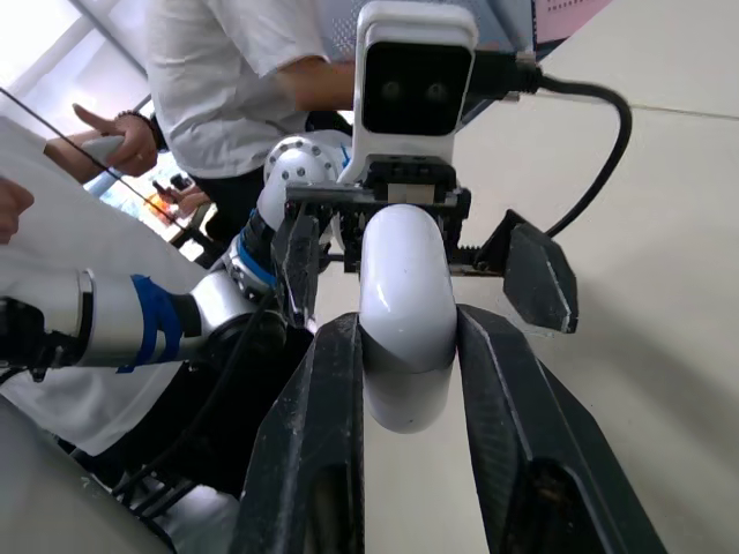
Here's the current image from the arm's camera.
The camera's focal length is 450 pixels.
Q1. what's the real distance point (434,259) to the person seen at (230,82)
Use centimeters.
A1. 93.2 cm.

Q2. Does the person seen at (230,82) lie beyond 40 cm of the camera?
A2. Yes.

Q3. Point (408,396) is it farther from camera than point (88,311)?
A3. No.

Q4. Taking depth into account, what's the distance between point (408,396) and point (398,75), in centimeters?
A4. 12.4 cm.

Q5. Which is the far one, point (60,391) or point (710,489)?
A5. Point (60,391).

Q6. Tell me the distance between the camera and point (434,259). Use centimeters.
A6. 10.0 cm.

Q7. Between point (398,75) and point (346,247), which is nearer the lens?
A7. Point (398,75).

